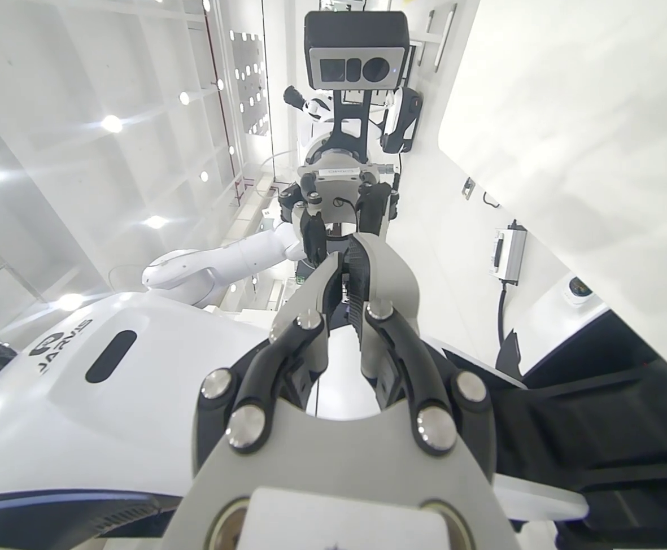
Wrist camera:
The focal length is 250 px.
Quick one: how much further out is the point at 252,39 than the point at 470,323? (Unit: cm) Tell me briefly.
404 cm.
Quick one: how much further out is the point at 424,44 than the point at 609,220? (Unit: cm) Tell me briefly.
217 cm.
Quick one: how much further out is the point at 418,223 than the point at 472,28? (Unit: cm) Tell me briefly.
211 cm.
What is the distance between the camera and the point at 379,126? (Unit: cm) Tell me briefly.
Around 284 cm.
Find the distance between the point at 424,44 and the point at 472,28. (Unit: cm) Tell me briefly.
286 cm
